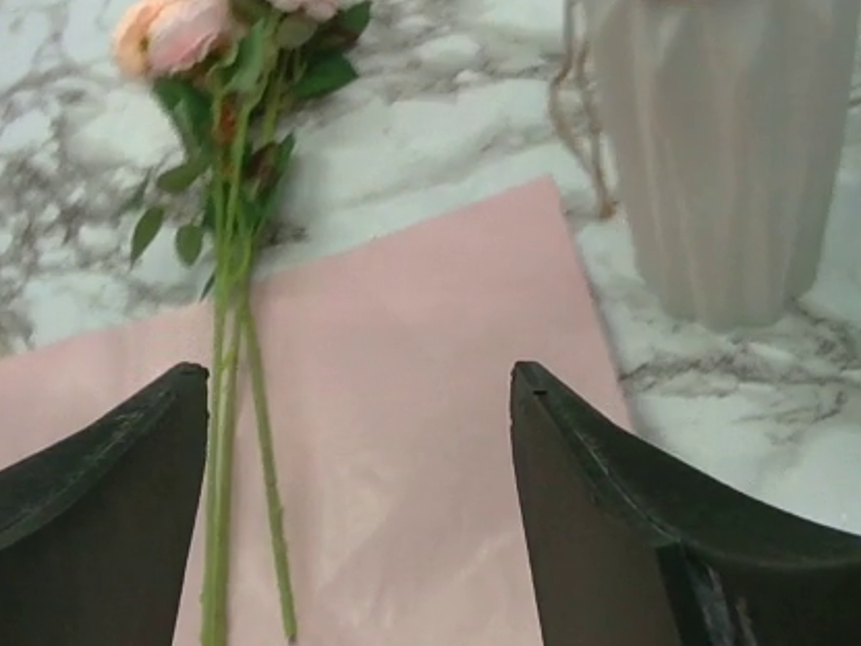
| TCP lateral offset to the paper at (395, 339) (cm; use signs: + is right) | 1.0 |
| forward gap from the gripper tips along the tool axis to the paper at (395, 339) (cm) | 17.4 |
